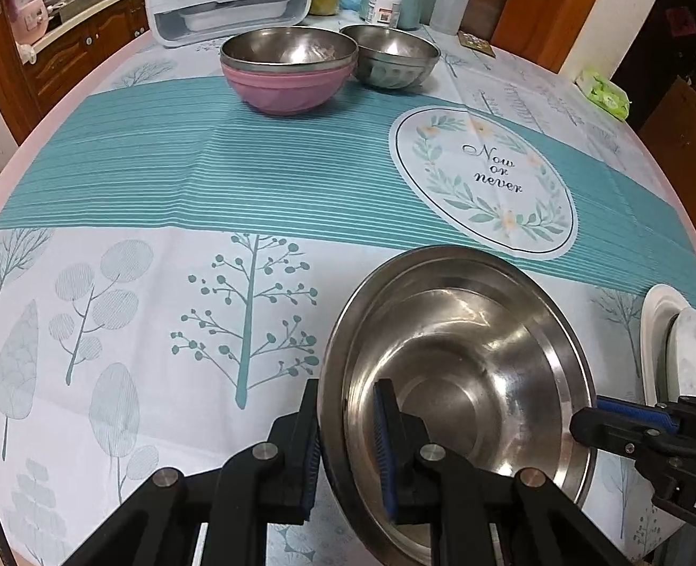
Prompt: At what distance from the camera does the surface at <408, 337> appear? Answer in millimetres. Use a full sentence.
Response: From the lens, the surface at <408, 337> is about 154 mm away.

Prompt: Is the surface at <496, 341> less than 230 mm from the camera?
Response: yes

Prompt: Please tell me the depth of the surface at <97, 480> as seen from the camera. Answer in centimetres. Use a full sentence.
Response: Looking through the camera, the surface at <97, 480> is about 12 cm away.

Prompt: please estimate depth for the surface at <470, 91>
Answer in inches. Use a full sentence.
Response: In this image, the depth of the surface at <470, 91> is roughly 14 in.

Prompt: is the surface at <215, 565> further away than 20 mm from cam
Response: yes

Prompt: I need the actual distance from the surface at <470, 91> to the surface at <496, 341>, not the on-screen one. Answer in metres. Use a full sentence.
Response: A string stretched from the surface at <470, 91> to the surface at <496, 341> would measure 0.36 m.

